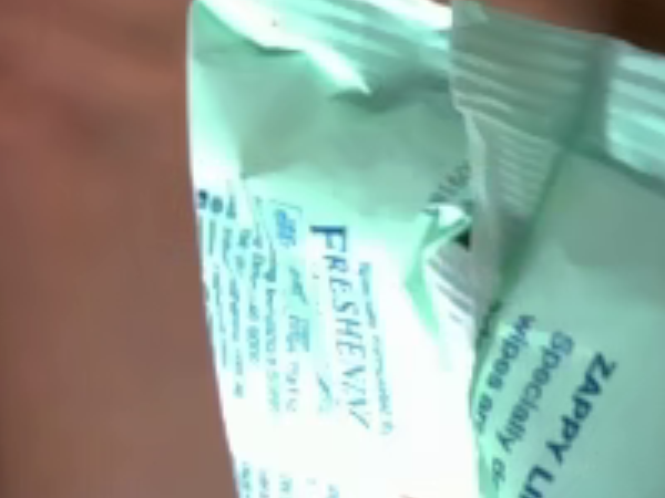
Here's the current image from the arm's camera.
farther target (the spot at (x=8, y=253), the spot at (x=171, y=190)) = The spot at (x=8, y=253)
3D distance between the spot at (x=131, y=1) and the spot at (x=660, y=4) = 97 mm
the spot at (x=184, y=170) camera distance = 197 mm
